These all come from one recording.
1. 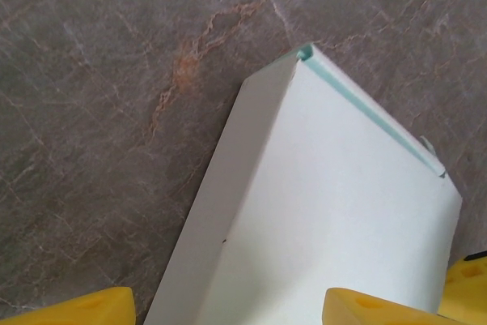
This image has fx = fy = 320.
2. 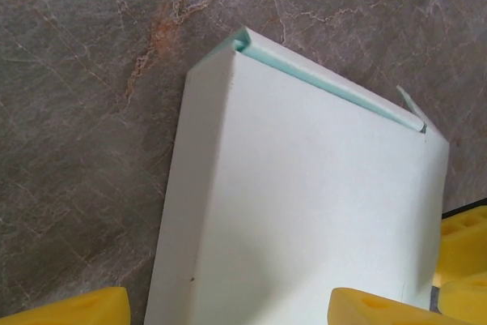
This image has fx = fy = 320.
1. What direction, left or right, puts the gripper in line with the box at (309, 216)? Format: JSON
{"result": "right"}
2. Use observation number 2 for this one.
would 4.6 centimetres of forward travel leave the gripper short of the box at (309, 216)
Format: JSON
{"result": false}
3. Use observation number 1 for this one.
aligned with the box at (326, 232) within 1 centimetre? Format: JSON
{"result": false}
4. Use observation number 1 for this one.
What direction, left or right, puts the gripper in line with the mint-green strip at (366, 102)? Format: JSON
{"result": "right"}
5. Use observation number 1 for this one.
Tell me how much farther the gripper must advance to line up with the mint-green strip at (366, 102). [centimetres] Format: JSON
{"result_cm": 5.6}
